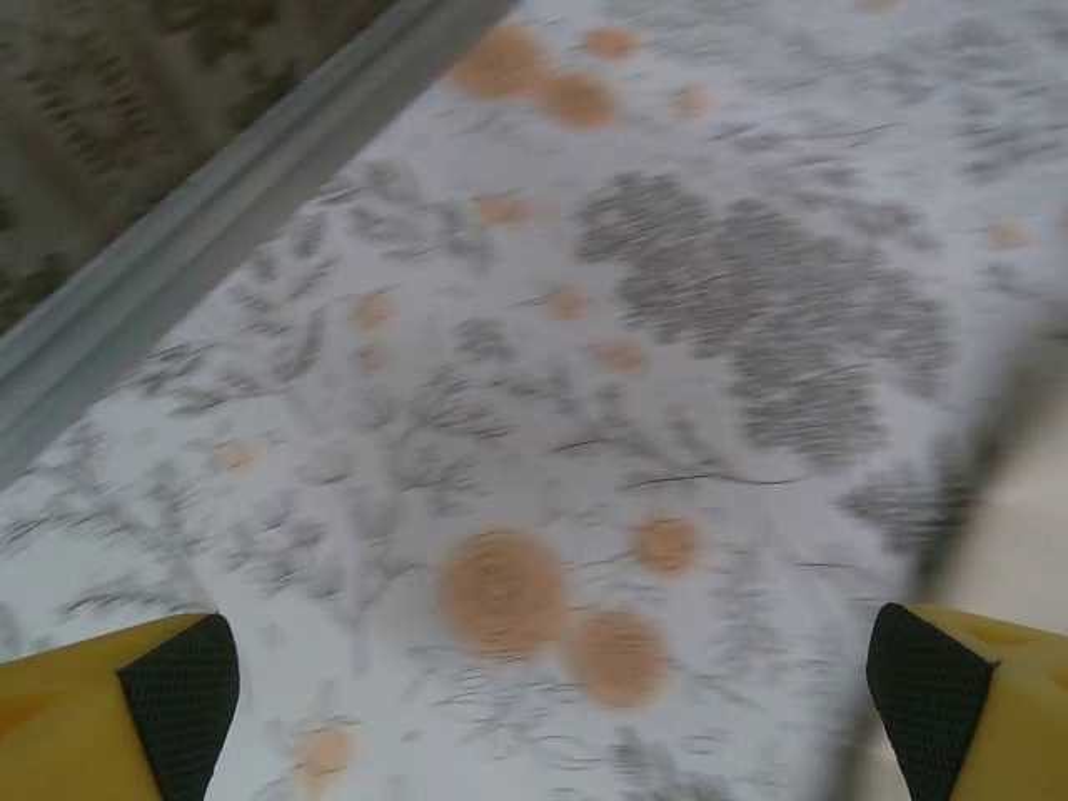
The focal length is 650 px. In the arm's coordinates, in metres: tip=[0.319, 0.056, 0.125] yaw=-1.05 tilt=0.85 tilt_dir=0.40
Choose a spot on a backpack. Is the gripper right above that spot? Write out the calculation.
Backpack: pixel (1038, 534)
Spot straight below the gripper: (499, 656)
Offset right in the image ≈ 0.174 m
Offset up in the image ≈ 0.035 m
Image right, in the arm's axes = (cos(yaw), sin(yaw)) = (cos(-1.05), sin(-1.05)) = (0.498, -0.867)
Image up, in the arm's axes = (-sin(yaw), cos(yaw)) = (0.867, 0.498)
Move = offset right × image right + offset up × image up = 0.174 × (0.498, -0.867) + 0.035 × (0.867, 0.498) = (0.117, -0.133) m
New position = tip + move = (0.319, 0.056) + (0.117, -0.133) = (0.436, -0.077) m
Length of the move = √(0.117² + (-0.133)²) = 0.177 m
Lined up (within 0.02 m)? 0.177 ≥ 0.02, so no
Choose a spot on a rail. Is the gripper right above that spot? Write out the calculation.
Rail: pixel (219, 219)
Spot straight below the gripper: (499, 656)
Offset right in the image ≈ -0.107 m
Offset up in the image ≈ 0.150 m
Image right, in the arm's axes = (cos(yaw), sin(yaw)) = (cos(-1.05), sin(-1.05)) = (0.498, -0.867)
Image up, in the arm's axes = (-sin(yaw), cos(yaw)) = (0.867, 0.498)
Move = offset right × image right + offset up × image up = -0.107 × (0.498, -0.867) + 0.150 × (0.867, 0.498) = (0.077, 0.167) m
New position = tip + move = (0.319, 0.056) + (0.077, 0.167) = (0.396, 0.223) m
Length of the move = √(0.077² + 0.167²) = 0.184 m
Lined up (within 0.02 m)? 0.184 ≥ 0.02, so no
